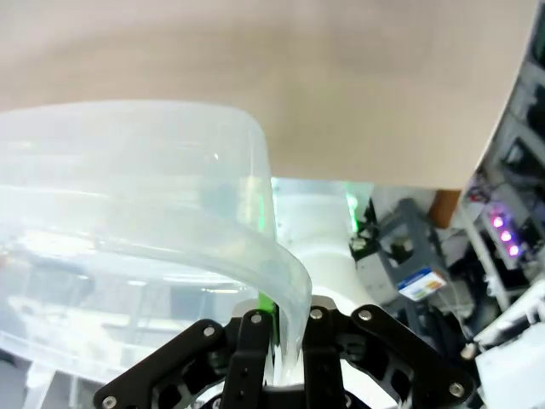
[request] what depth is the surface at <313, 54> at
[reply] I'd say 27 cm.
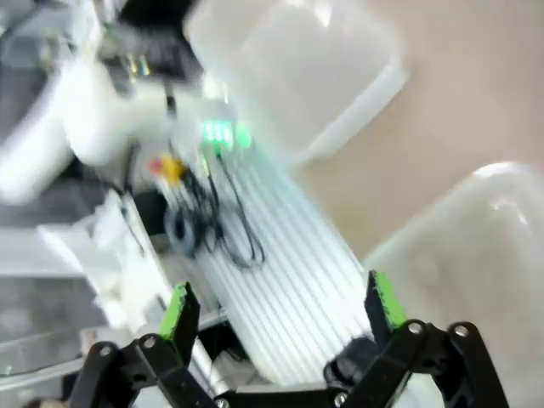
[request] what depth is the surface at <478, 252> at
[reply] I'd say 30 cm.
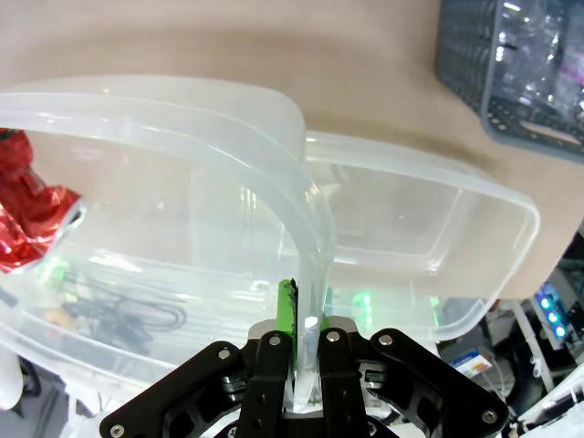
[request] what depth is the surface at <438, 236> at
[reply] I'd say 40 cm.
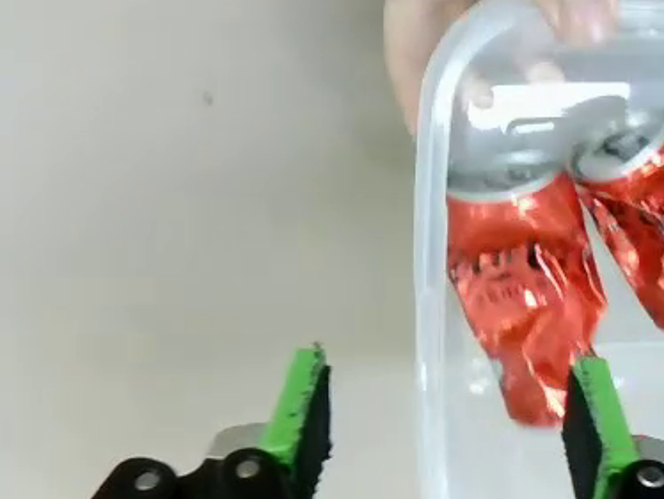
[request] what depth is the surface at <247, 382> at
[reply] I'd say 43 cm.
